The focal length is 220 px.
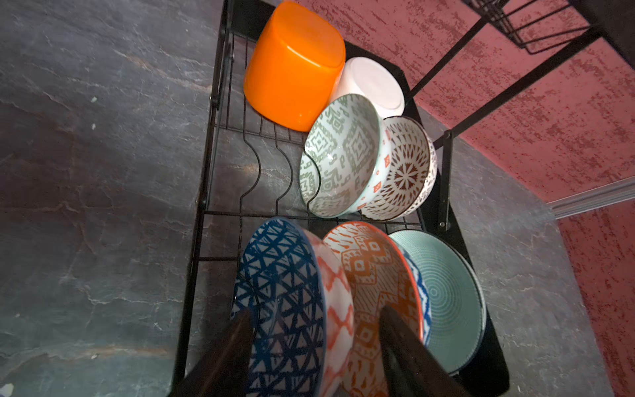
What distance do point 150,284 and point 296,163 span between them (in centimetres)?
18.5

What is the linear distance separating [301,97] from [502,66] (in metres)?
0.441

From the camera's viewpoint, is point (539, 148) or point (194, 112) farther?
point (539, 148)

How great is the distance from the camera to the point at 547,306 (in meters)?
0.409

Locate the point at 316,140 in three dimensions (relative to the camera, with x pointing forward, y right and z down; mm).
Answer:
(269, 3, -59)

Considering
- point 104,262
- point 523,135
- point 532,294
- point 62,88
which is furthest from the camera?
point 523,135

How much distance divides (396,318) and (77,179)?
253 millimetres

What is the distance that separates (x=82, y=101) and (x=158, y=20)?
0.146m

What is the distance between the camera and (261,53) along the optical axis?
0.225 m

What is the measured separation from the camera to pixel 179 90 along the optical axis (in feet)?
0.842

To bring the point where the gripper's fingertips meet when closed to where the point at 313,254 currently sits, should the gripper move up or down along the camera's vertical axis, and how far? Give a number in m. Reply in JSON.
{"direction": "up", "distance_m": 0.019}

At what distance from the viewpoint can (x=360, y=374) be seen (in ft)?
0.555

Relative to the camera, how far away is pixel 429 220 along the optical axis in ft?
0.986

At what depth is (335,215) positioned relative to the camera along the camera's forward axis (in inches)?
8.14

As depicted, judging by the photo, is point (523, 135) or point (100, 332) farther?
point (523, 135)

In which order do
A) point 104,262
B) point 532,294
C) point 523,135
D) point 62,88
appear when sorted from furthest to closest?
1. point 523,135
2. point 532,294
3. point 62,88
4. point 104,262

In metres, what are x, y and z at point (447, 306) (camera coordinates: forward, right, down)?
(0.191, 0.115, 0.091)

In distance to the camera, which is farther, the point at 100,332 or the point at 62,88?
the point at 62,88

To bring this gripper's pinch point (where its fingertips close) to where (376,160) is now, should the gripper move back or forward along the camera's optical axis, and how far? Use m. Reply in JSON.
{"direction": "forward", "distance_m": 0.083}

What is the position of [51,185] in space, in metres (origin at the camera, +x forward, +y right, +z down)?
(0.175, -0.207, -0.005)

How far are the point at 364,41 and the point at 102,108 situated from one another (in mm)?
458

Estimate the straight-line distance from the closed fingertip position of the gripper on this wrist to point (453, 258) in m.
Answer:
0.150

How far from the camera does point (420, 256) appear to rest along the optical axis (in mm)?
219

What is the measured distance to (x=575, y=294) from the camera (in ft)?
1.544

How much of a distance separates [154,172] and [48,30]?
173 mm

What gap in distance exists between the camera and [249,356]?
0.299 feet

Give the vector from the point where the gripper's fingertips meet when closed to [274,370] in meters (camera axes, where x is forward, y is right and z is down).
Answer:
(0.050, -0.025, 0.057)
